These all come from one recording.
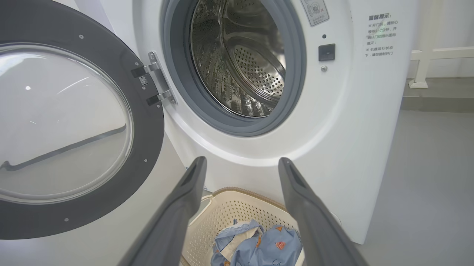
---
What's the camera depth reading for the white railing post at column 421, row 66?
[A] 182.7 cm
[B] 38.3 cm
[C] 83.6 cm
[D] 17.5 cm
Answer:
[C]
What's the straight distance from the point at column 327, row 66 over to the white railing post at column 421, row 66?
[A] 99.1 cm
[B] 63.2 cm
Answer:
[A]
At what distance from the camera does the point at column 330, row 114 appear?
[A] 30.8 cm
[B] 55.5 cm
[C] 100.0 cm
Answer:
[A]
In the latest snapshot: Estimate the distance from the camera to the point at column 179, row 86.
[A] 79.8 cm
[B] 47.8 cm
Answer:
[B]
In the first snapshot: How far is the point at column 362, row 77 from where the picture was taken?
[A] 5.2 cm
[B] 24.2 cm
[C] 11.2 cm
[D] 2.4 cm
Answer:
[B]
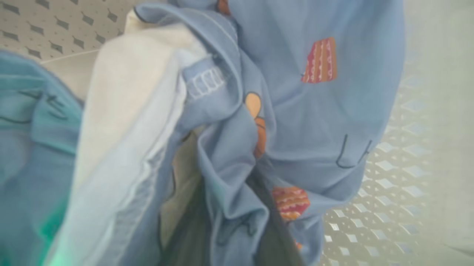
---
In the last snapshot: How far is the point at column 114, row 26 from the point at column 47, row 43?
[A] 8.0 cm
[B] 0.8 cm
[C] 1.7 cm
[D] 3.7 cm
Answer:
[D]
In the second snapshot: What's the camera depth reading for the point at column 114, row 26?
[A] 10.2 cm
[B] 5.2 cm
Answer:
[A]
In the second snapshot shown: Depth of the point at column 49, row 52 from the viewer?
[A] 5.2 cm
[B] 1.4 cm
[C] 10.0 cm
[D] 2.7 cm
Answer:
[C]
